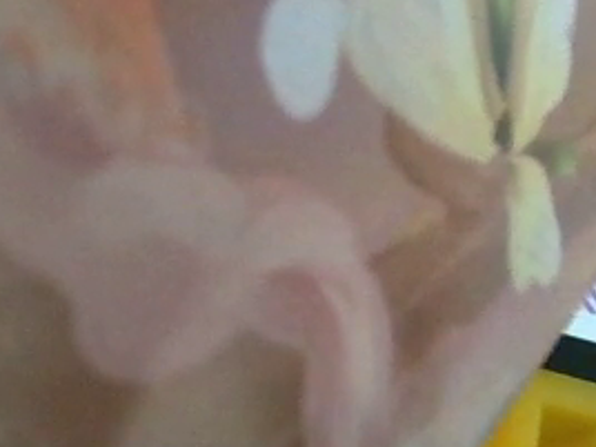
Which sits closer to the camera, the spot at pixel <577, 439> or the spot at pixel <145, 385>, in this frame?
spot at pixel <145, 385>
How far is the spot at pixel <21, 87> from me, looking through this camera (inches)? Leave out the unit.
1.9
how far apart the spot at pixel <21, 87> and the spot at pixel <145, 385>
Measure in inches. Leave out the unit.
0.8
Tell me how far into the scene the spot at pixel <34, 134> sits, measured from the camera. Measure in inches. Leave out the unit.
1.9
